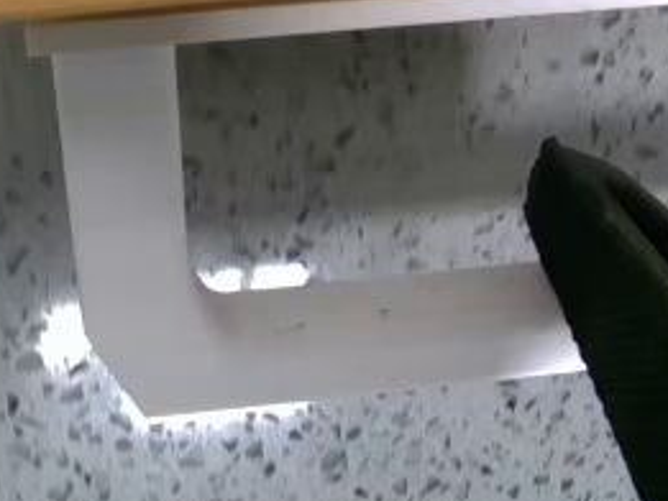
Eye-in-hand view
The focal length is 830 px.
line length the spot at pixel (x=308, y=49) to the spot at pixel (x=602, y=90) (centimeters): 5.5
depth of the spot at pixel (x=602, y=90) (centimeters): 15.9
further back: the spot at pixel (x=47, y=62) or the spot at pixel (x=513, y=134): spot at pixel (x=513, y=134)
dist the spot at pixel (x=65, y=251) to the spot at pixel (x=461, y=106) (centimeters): 7.4
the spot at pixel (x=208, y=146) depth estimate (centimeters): 14.1
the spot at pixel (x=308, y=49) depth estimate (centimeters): 14.1
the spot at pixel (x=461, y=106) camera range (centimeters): 15.3
